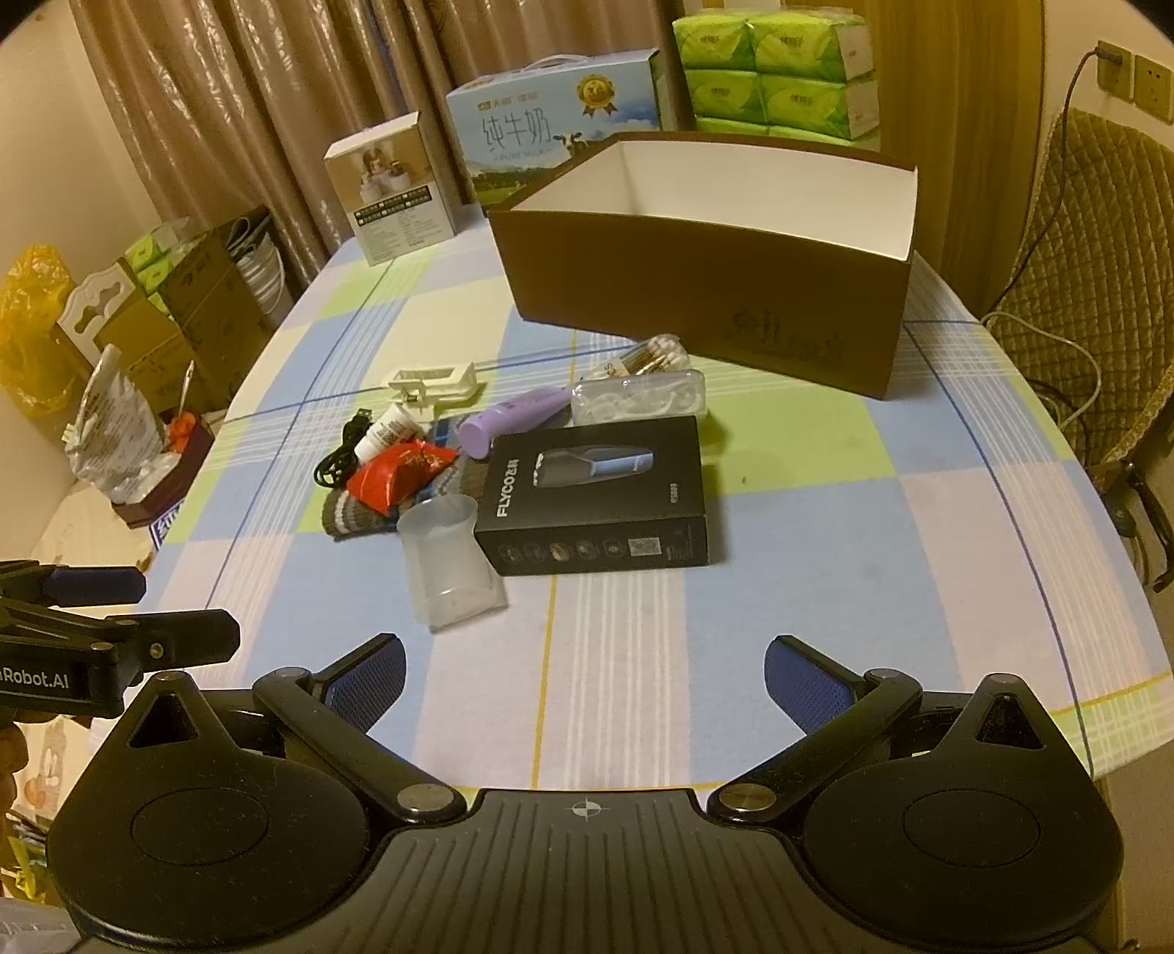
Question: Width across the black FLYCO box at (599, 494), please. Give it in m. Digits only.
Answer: 0.09

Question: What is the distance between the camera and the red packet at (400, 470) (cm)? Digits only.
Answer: 35

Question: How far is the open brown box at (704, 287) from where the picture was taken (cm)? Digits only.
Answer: 37

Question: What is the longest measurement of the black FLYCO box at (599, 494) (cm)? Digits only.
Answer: 12

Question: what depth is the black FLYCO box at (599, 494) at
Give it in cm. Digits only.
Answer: 30

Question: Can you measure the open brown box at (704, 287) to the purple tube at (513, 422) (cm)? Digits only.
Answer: 17

